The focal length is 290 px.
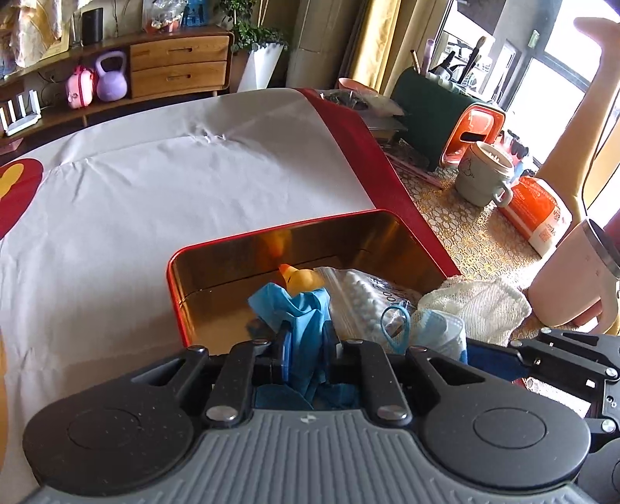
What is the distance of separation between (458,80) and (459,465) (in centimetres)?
58.1

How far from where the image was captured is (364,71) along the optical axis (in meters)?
1.284

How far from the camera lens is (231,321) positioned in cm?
20.9

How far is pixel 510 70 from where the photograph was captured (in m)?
1.710

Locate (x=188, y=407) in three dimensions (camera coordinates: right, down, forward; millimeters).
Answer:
(-30, 38, 63)

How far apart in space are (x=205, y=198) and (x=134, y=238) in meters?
0.088

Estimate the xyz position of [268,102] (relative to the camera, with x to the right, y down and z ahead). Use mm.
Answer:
(-58, -232, 386)

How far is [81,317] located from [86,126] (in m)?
1.609

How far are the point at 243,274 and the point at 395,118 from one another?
371 mm

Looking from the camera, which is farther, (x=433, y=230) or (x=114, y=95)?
(x=114, y=95)

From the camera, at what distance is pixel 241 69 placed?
1.298 meters

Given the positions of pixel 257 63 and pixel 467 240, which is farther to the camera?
pixel 257 63

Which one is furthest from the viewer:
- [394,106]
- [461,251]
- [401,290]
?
[394,106]

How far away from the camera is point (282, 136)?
36.0 cm

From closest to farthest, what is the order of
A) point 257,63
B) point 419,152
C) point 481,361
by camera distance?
point 481,361 < point 419,152 < point 257,63

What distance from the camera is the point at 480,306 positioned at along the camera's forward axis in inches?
5.80

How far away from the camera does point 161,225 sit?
0.255m

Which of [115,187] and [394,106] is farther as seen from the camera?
[394,106]

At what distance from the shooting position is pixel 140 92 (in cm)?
110.3

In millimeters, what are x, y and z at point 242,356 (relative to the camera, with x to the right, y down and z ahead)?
(-20, 31, 85)

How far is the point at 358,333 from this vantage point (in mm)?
157

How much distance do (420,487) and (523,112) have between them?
315.8 cm

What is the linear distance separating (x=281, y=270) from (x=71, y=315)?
0.607ft
